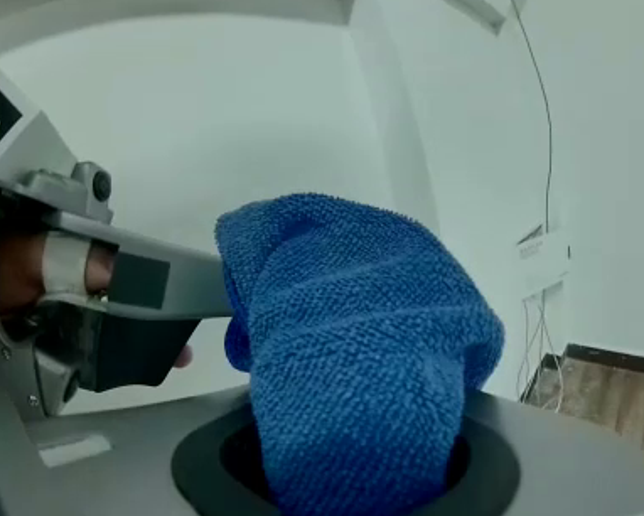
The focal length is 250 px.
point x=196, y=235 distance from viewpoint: 37.6 cm
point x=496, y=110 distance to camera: 55.1 cm
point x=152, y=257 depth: 8.5 cm
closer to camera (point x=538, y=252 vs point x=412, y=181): point x=412, y=181
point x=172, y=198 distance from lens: 35.8 cm
